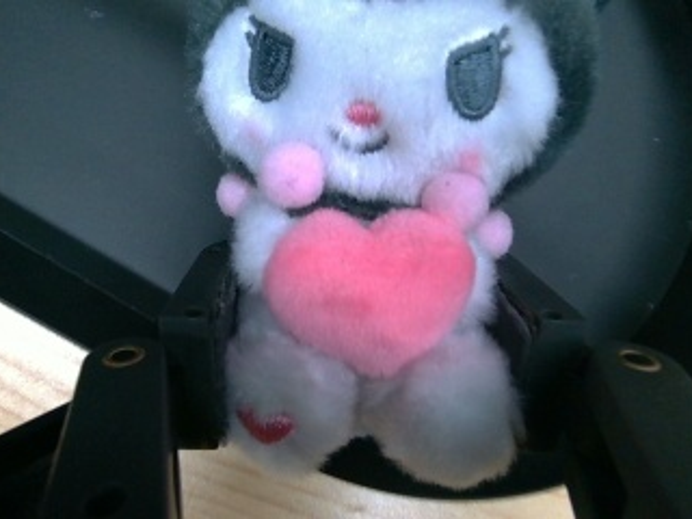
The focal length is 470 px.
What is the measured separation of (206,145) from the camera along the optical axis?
116 millimetres

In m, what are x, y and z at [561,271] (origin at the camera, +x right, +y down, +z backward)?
(0.059, 0.003, -0.133)

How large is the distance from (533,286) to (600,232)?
0.06m

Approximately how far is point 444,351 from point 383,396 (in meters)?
0.01

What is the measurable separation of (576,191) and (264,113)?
0.327 ft

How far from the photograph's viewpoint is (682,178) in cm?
13.4

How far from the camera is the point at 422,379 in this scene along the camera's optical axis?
0.07 meters

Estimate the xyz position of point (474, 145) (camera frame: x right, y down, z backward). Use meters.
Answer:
(0.017, -0.015, -0.062)

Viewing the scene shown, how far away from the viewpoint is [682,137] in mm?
133

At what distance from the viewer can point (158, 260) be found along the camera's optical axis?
117 mm

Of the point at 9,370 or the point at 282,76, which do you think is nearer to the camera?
the point at 282,76

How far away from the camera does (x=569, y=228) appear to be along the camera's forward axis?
5.20 inches

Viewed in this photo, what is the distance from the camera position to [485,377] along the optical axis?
0.231 feet

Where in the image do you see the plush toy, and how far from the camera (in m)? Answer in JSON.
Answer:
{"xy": [364, 217], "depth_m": 0.065}

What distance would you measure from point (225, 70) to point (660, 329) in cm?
12.9

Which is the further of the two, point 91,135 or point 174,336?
point 91,135

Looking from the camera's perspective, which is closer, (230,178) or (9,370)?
(230,178)

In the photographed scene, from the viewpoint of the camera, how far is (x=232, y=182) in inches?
3.03
